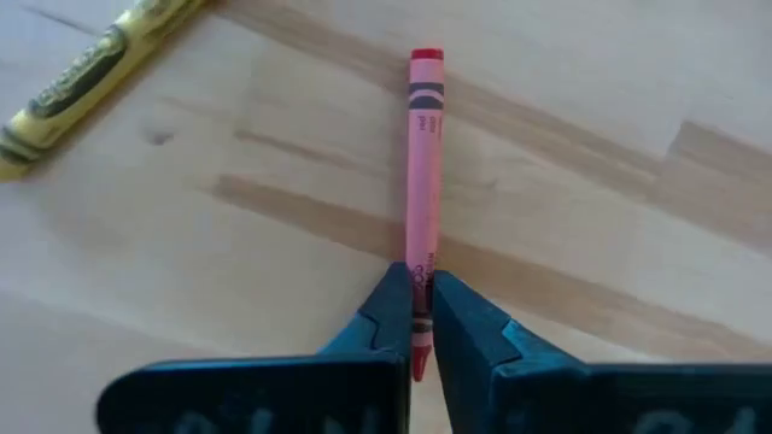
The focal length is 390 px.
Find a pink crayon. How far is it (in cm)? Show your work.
Pixel: (423, 181)
Edge pixels: (420, 380), (427, 48)
Span in pixels = sqrt((427 - 420)^2 + (380 - 48)^2) = 332 px
Physical span: about 9.2 cm
Depth = focal length * physical span / span in pixels = 390 * 9.2 / 332 = 10.8 cm
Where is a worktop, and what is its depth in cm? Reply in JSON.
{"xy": [603, 157], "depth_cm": 11.4}
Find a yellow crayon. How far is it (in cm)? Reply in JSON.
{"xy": [89, 66], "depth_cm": 9.0}
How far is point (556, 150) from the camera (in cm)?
11.2
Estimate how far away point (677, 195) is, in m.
0.12
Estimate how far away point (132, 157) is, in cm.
10.1
